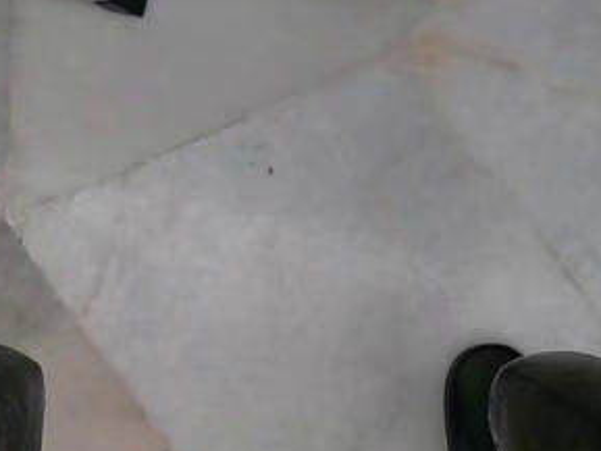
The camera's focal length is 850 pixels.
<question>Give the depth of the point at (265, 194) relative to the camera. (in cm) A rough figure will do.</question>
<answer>Approx. 66 cm</answer>
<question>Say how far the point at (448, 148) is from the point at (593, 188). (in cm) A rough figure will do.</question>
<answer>Approx. 11 cm</answer>
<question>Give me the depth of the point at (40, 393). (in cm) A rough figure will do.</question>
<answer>Approx. 9 cm</answer>
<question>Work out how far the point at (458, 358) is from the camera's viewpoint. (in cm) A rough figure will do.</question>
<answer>Approx. 64 cm</answer>
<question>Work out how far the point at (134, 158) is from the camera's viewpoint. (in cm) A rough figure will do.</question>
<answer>Approx. 67 cm</answer>
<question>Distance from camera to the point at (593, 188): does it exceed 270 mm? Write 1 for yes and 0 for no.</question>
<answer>1</answer>
